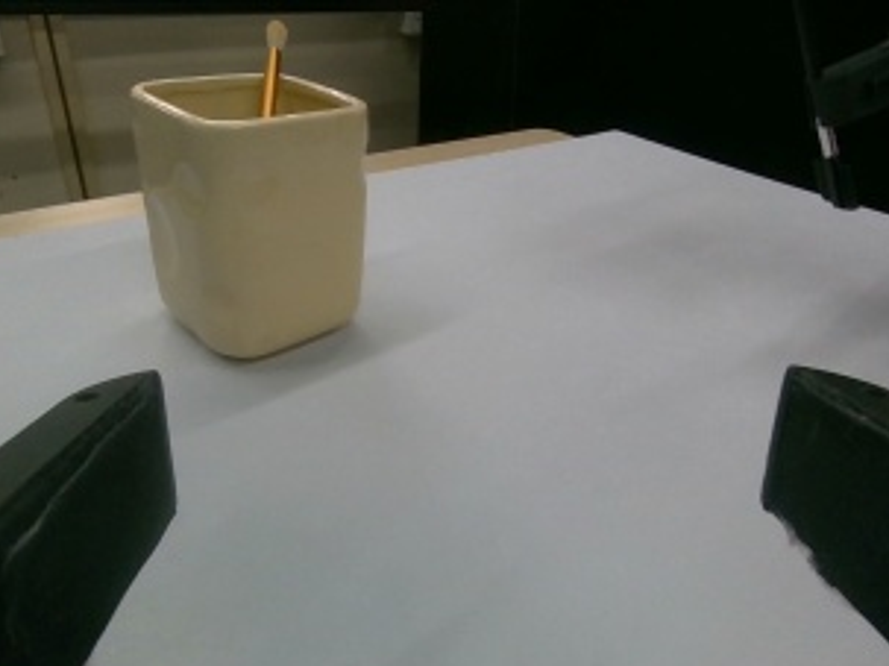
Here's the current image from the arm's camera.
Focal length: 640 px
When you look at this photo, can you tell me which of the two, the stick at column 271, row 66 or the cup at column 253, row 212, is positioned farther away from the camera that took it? The stick.
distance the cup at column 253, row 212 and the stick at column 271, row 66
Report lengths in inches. 3.9 inches.
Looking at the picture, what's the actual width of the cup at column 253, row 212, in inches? 3.7 inches.
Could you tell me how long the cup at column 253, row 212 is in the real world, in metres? 0.138 metres.
